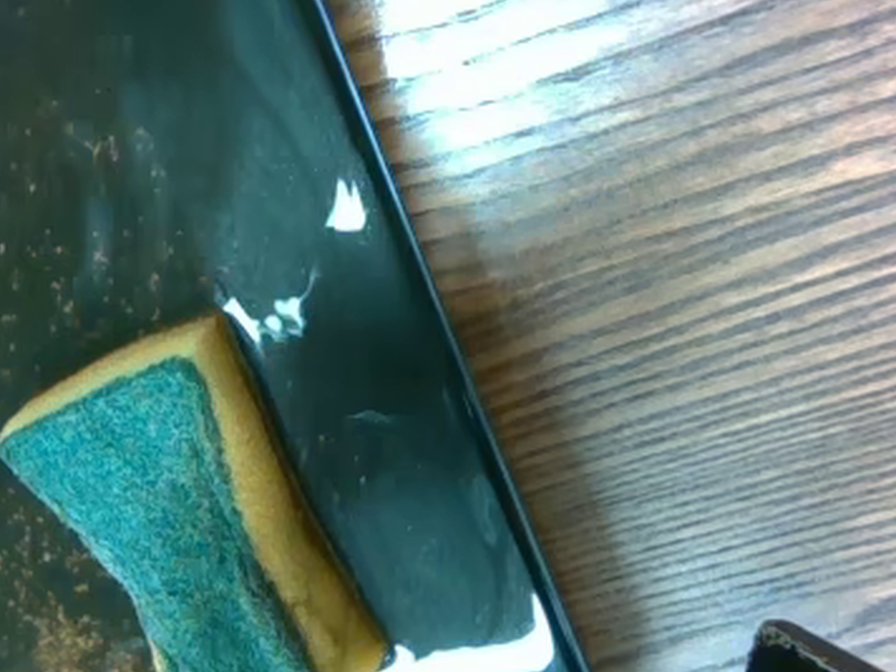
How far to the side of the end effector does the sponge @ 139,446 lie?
4.4cm left or so.
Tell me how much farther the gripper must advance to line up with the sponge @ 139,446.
It's 7.6cm.
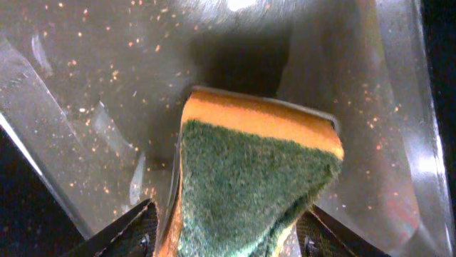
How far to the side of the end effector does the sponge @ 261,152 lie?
1.2cm right or so.
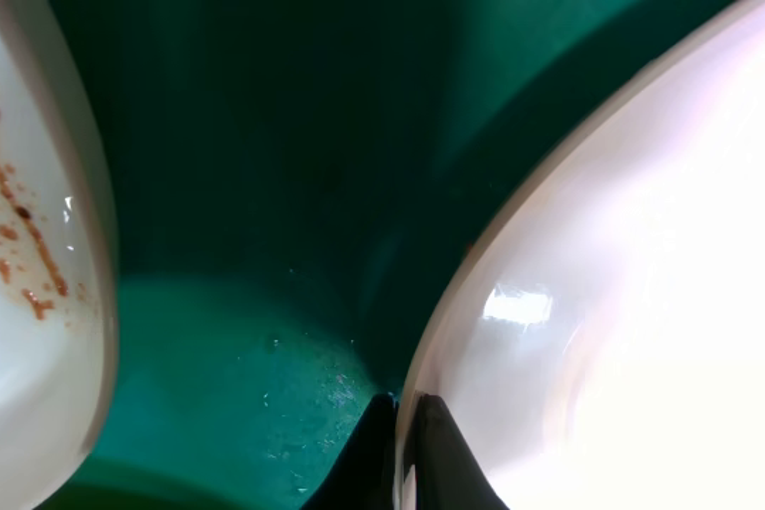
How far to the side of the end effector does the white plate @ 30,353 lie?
7.0cm left or so.
